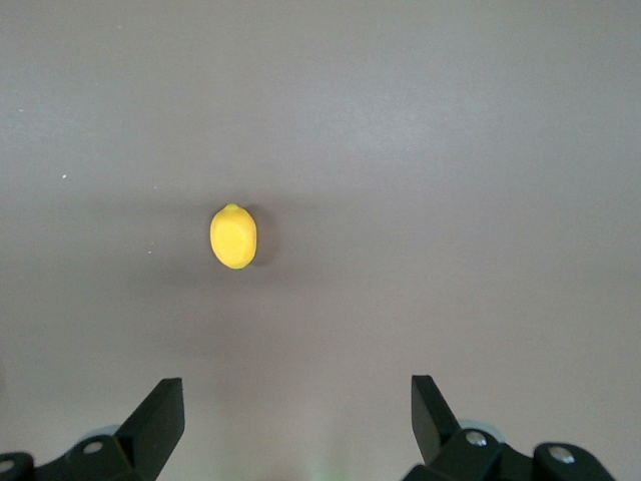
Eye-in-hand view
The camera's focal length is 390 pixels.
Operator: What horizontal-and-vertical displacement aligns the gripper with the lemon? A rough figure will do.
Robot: 11 centimetres to the left and 3 centimetres up
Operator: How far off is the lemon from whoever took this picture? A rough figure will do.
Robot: 52 centimetres
